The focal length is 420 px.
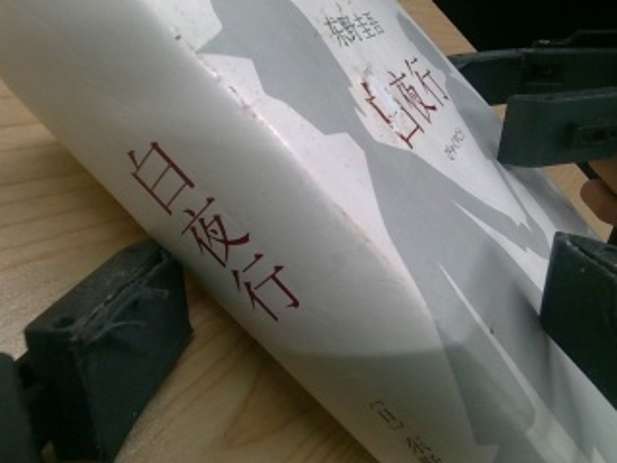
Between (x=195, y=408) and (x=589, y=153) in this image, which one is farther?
(x=589, y=153)

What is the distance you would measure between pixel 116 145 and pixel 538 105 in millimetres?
115

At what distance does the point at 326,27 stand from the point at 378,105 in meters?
0.020

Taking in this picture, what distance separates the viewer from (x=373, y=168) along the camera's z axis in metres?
0.076

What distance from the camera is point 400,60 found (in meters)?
0.113

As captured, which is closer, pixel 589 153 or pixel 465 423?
pixel 465 423

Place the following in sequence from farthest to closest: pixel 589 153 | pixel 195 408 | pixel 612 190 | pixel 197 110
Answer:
pixel 612 190 > pixel 589 153 > pixel 195 408 > pixel 197 110

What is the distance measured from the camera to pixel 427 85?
0.119 meters

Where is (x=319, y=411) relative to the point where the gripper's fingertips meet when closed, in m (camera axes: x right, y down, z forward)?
(-0.010, 0.042, 0.001)

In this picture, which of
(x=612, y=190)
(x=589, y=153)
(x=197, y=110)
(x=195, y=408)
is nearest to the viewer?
(x=197, y=110)

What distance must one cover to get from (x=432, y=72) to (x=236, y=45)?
0.087 meters

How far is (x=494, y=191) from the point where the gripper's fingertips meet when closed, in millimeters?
42

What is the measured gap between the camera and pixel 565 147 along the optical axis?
0.443ft

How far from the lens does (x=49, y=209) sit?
4.00 inches

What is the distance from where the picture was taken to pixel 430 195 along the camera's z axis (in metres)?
0.086

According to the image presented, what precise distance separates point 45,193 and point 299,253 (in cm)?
7.4

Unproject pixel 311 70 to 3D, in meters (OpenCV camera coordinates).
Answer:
(0.001, -0.030, 0.078)

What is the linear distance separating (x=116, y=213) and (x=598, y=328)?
0.111 m

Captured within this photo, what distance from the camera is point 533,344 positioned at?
85mm

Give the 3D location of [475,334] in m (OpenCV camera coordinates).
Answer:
(0.029, 0.018, 0.073)

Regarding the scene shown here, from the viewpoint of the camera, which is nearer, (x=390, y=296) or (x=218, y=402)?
(x=390, y=296)

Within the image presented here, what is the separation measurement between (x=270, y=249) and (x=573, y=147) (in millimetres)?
120

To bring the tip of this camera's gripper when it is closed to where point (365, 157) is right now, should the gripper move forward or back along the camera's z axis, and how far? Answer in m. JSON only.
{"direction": "back", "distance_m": 0.037}

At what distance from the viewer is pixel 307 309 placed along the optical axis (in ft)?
0.229

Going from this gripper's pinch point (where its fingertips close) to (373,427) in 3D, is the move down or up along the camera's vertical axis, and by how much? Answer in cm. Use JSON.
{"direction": "down", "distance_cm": 3.0}

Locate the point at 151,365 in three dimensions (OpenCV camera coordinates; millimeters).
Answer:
(-28, 24, 75)

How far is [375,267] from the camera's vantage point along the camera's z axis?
0.066 m
